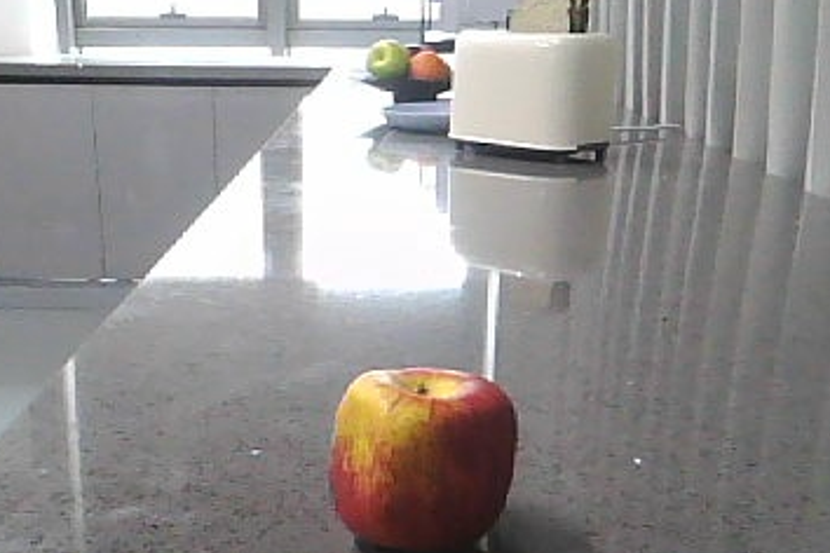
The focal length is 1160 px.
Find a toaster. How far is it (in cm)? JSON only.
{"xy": [535, 90], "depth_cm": 162.3}
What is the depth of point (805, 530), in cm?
46.1
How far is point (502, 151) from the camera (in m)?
1.69
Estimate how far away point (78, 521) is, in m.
0.46
